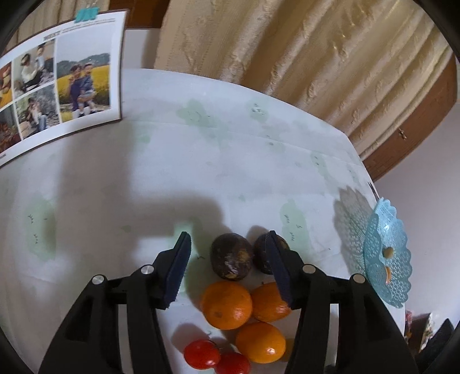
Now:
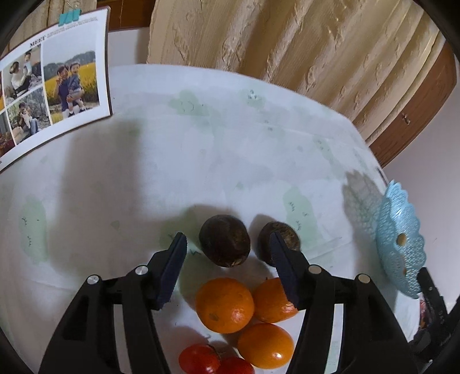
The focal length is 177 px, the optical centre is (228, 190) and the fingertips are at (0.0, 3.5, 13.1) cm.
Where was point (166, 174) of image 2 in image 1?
[174, 182]
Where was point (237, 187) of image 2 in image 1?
[239, 198]
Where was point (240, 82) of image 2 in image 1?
[246, 94]
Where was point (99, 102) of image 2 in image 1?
[110, 106]
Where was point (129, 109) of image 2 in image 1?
[139, 115]
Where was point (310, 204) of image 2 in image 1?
[304, 218]
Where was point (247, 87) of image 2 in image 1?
[252, 100]
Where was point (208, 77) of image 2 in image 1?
[216, 88]
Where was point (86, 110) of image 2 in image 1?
[96, 111]
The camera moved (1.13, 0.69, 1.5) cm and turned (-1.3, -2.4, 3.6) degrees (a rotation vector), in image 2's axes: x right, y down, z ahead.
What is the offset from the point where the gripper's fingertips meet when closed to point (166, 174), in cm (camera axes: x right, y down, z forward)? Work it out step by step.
In image 1: (174, 182)
Lens distortion: too large to triangulate
Depth by eye ≈ 15.6 cm
Right of the camera ≈ -5.7 cm
Down from the camera ≈ -1.5 cm
From the fingertips = (right, down, depth) − fingertips = (-5.7, -1.5, 15.6) − (0.0, 3.5, 13.1) = (-5.7, -5.0, 2.5) cm
Is that point where the fingertips would close? no
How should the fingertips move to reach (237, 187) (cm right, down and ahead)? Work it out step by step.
In image 1: (239, 198)
Lens distortion: small
Without the rotation = (239, 198) rotated by (1.3, 2.4, -3.6) degrees = (247, 193)
Disparity in x = 247 − 237 = 10 px
Pixels from centre = 247 − 228 = 19 px
Depth = (focal length × move right − pixels from centre × move ahead) ÷ disparity = (177 × 1.13 − 19 × 1.5) ÷ 10 = (200.01 − 28.5) ÷ 10 = 171.51 ÷ 10 = 17.2 cm
Right of the camera = (x − centre x) × depth ÷ focal length = (237 − 228) × 17.2 ÷ 177 = 0.9 cm
Down from the camera = (y − centre y) × depth ÷ focal length = (187 − 190) × 17.2 ÷ 177 = -0.3 cm
From the fingertips = (right, down, depth) − fingertips = (0.9, -0.3, 17.2) − (0.0, 3.5, 13.1) = (0.9, -3.8, 4.1) cm
Is that point where the fingertips would close? no
